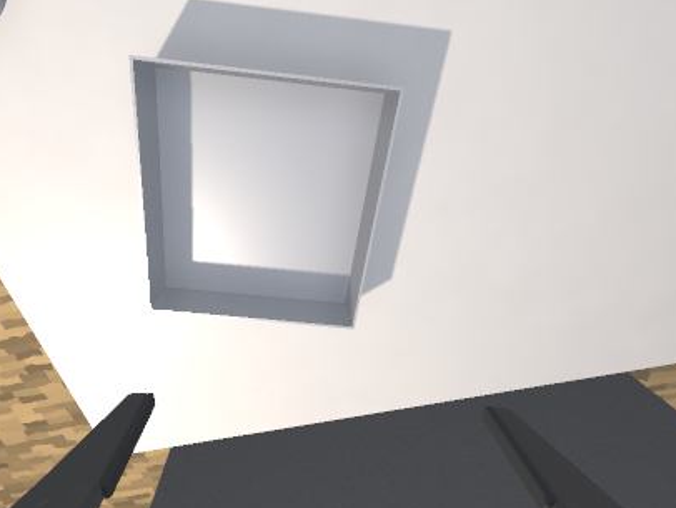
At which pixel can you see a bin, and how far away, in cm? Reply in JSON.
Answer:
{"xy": [258, 189], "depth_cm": 41.8}

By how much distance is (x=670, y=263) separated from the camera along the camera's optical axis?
1.710ft

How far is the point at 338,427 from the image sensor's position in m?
0.744

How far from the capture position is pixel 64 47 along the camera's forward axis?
35.3 cm

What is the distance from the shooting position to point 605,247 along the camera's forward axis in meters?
0.502

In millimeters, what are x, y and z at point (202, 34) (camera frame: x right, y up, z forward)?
(-133, 201, 369)

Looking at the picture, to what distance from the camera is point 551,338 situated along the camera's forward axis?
53.9 cm

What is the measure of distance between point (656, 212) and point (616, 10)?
0.717ft

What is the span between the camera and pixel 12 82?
35.3cm

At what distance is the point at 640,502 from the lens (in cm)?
55.8

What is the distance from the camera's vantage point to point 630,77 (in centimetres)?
44.0

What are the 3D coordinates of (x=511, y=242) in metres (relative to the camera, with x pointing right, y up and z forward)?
(0.195, 0.006, 0.483)

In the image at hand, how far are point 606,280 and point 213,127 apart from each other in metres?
0.500
